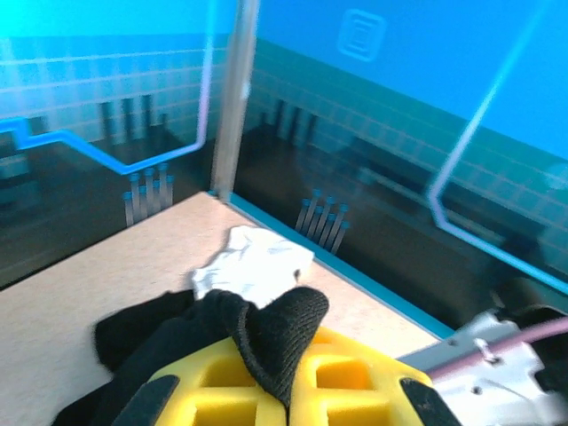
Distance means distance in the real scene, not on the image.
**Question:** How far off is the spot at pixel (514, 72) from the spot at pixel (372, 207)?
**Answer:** 34.2 centimeters

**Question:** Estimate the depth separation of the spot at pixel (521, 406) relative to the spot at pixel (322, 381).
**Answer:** 14.4 centimeters

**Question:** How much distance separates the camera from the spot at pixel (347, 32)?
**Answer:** 62.8 centimeters

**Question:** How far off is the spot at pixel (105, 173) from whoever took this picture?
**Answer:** 65.4 centimeters

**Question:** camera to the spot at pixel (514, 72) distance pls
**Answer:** 51.2 centimeters

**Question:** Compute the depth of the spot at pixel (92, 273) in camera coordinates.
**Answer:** 65.5 centimeters

